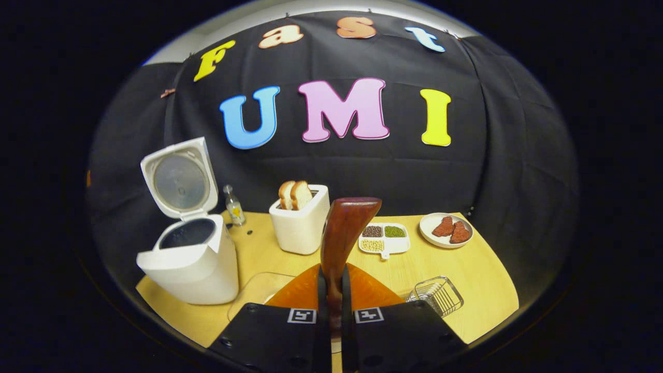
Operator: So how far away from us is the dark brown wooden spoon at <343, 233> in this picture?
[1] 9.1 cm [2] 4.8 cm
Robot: 1
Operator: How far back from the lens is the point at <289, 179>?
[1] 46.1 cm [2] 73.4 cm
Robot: 2
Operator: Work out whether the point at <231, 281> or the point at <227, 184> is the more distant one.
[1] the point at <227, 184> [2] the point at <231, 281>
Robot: 1
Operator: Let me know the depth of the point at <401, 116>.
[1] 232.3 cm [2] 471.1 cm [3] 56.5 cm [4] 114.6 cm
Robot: 3
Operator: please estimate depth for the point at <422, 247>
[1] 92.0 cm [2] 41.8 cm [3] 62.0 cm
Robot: 2
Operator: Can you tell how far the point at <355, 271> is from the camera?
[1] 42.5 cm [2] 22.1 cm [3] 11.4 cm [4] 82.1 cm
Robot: 3
